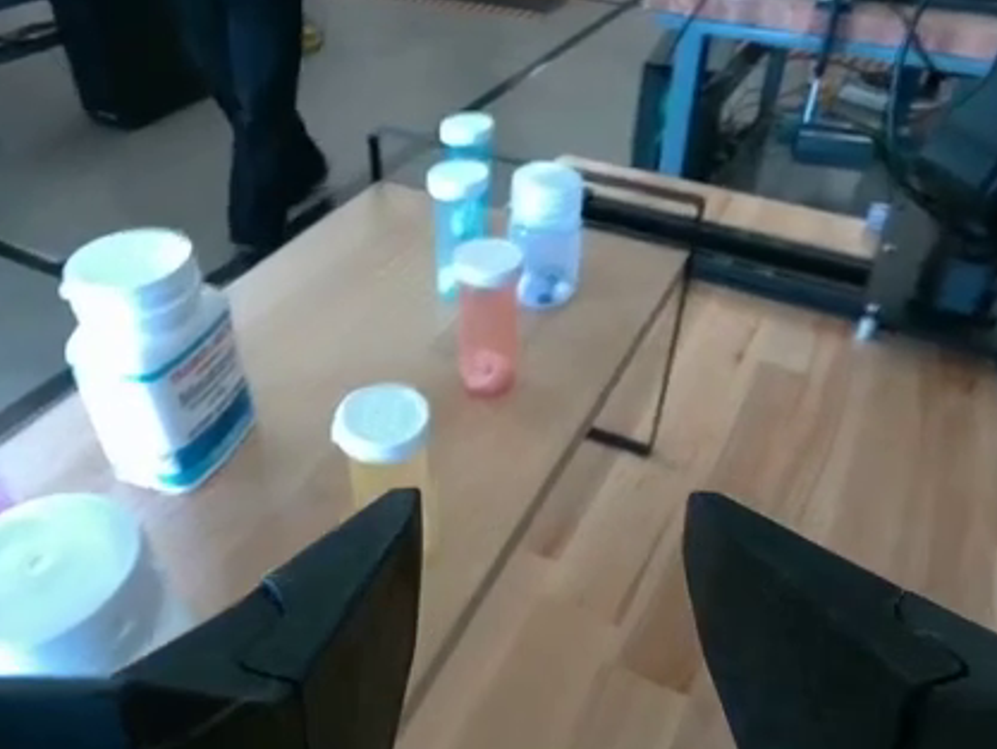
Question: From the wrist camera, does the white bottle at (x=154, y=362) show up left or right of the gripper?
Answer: left

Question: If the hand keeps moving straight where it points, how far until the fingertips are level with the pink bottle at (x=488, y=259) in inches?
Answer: 7.6

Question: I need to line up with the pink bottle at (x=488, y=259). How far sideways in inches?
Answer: 0.6 left

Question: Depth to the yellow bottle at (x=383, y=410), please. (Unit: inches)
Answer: 8.9

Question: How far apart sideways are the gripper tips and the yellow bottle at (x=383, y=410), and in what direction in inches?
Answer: 1.7 left

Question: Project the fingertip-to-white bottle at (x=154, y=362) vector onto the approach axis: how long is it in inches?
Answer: 5.4

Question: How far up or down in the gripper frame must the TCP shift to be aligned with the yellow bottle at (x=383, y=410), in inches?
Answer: 1.0 down

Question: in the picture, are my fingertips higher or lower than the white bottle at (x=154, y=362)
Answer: lower

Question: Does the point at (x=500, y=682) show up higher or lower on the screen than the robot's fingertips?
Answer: lower

